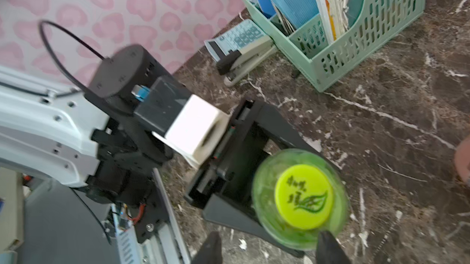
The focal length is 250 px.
> Relative to my gripper, is the yellow-green cap at (303, 188) on the left or the right?
Right.
> Determine if the end effector, advanced 4.8 cm along its pointing direction, would still be short of the yellow-green cap at (303, 188).
Nope.
